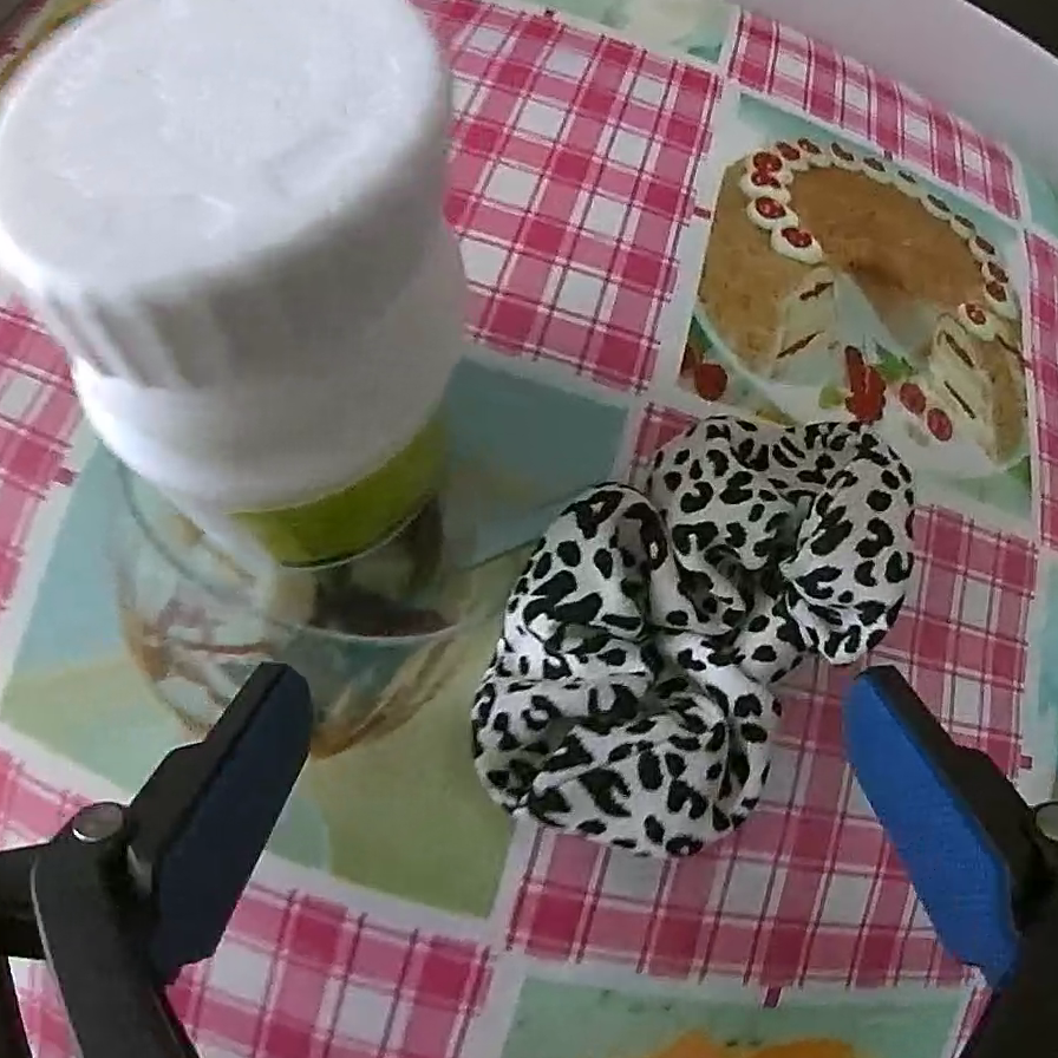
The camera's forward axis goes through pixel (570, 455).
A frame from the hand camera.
Operator: How is the white bottle positioned relative to the camera? Give its x, y, z in centimeters, where the axes are x right, y down, z forward.
Robot: [-3.0, -2.5, 5.2]
Operator: Camera-frame coordinates of the black-and-white leopard-print scrunchie (x right, y down, z forward), in centimeters?
Robot: [0.9, 4.1, 11.9]
